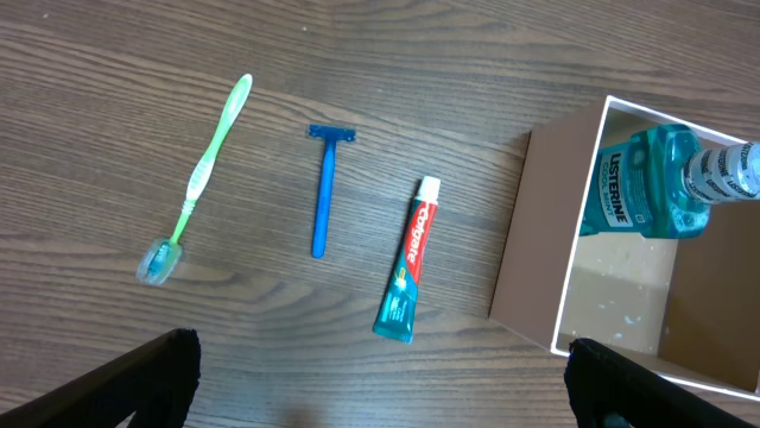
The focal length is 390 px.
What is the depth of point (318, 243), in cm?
32.9
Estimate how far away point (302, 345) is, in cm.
33.2
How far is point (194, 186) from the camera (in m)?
0.319
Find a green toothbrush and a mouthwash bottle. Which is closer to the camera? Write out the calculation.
Green toothbrush: at (159, 262), depth ≈ 29.9 cm
Mouthwash bottle: at (660, 178), depth ≈ 24.2 cm
Comparison: 24.2 < 29.9
Closer to the camera: mouthwash bottle
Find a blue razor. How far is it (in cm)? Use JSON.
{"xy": [334, 134], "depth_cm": 33.5}
